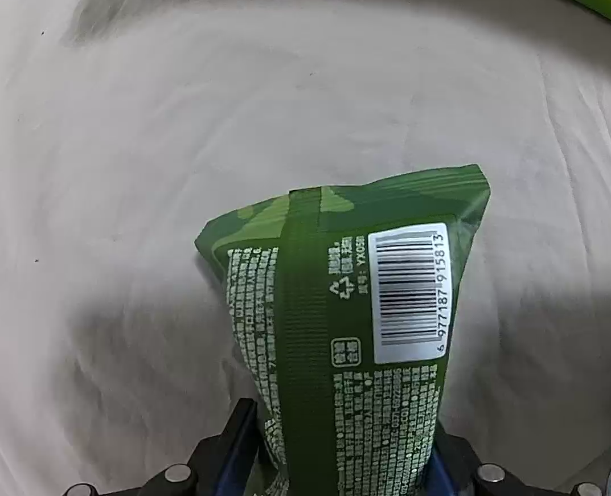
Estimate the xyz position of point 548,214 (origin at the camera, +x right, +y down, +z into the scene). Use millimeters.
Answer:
(87, -16, 105)

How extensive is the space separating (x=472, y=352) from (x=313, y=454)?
0.193 feet

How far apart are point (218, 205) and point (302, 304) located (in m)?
0.06

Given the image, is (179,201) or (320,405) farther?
(179,201)

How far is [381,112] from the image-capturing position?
0.406 ft

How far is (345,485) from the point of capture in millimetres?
78

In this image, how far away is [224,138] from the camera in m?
0.13

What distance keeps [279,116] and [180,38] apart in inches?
3.17

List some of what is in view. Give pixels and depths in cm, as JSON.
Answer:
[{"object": "white cloth", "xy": [101, 210], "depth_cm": 13.2}, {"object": "green snack pack", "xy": [351, 336], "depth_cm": 7.5}]

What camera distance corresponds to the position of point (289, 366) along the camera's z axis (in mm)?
77

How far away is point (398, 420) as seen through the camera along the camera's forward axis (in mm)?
75

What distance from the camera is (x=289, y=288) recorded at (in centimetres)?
7.8

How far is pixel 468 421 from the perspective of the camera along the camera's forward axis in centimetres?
9.4

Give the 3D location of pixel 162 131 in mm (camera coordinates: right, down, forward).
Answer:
(-61, -51, 135)

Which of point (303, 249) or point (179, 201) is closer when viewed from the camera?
point (303, 249)

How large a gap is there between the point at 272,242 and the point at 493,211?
77 millimetres

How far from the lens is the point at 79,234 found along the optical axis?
0.430 feet
